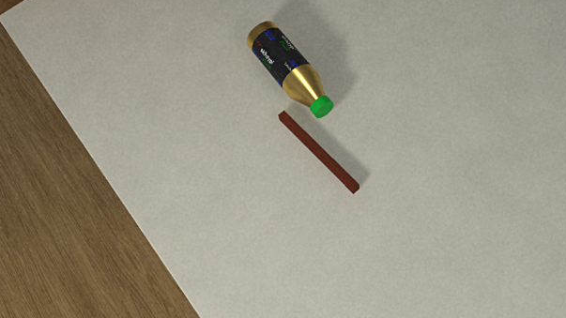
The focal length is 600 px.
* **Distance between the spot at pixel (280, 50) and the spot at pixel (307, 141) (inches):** 5 in
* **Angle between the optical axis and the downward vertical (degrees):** 26 deg
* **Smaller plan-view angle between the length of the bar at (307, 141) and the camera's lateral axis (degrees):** 50 deg
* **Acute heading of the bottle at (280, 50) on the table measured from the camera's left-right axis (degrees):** 57 deg
